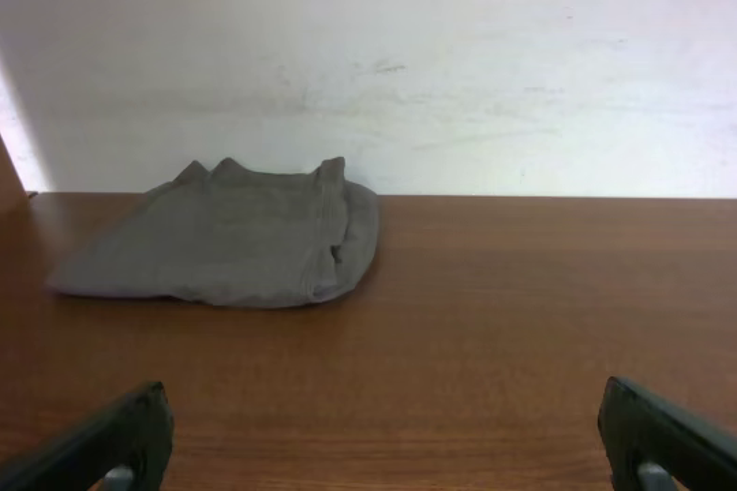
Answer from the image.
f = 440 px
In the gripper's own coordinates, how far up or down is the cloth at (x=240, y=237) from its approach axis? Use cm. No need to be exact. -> down by 13 centimetres
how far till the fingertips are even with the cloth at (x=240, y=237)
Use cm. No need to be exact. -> 35 centimetres
